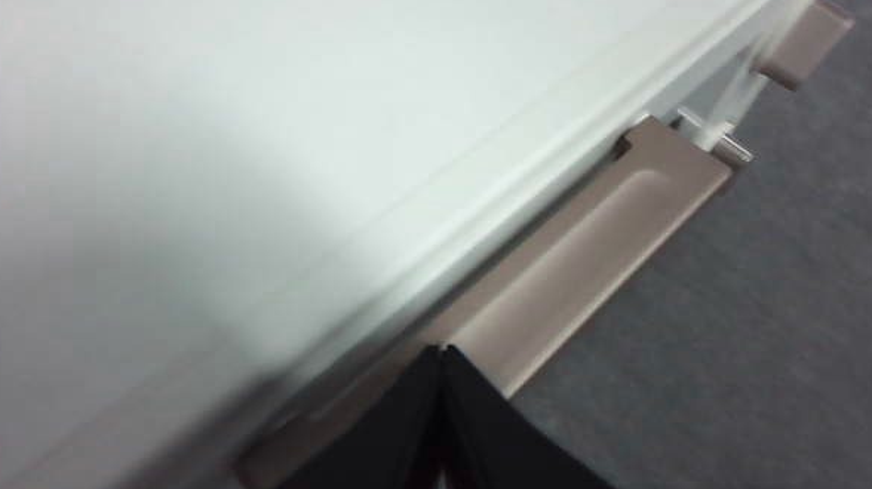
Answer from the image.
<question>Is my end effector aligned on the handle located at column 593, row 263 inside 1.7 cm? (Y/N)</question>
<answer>N.</answer>
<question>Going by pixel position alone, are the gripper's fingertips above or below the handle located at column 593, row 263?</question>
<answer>In the photo, the gripper's fingertips are below the handle located at column 593, row 263.</answer>
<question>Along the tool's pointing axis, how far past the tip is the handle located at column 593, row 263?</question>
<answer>1.2 in ahead.</answer>
